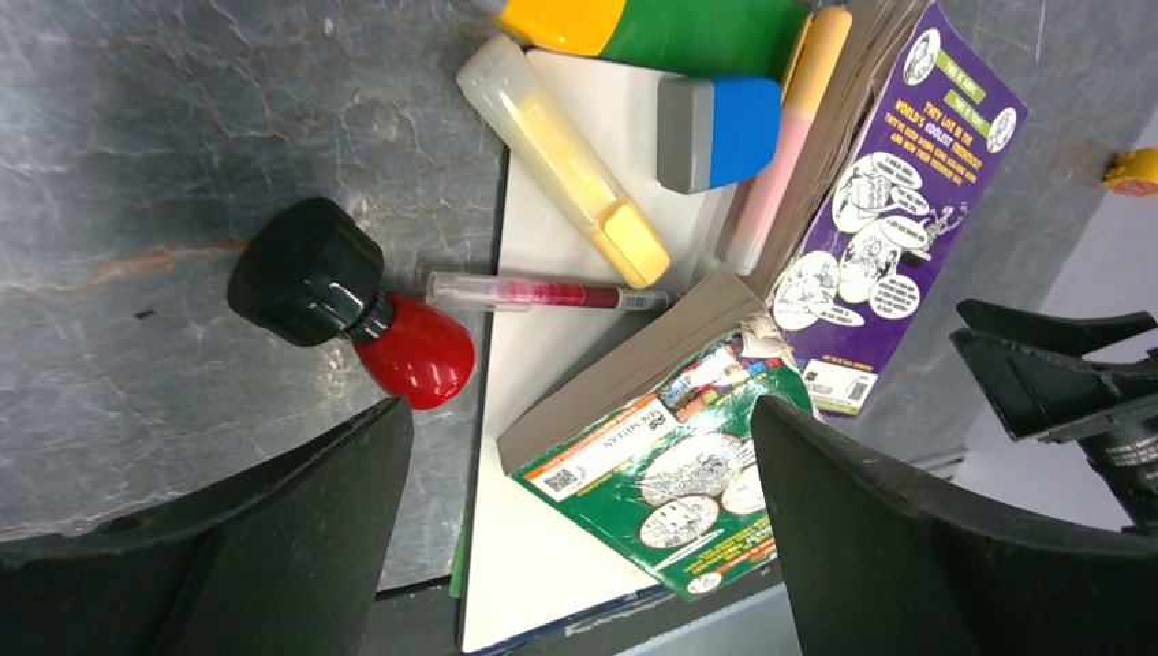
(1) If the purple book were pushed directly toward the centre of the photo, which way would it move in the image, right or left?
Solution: left
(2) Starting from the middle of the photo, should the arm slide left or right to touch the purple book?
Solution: right
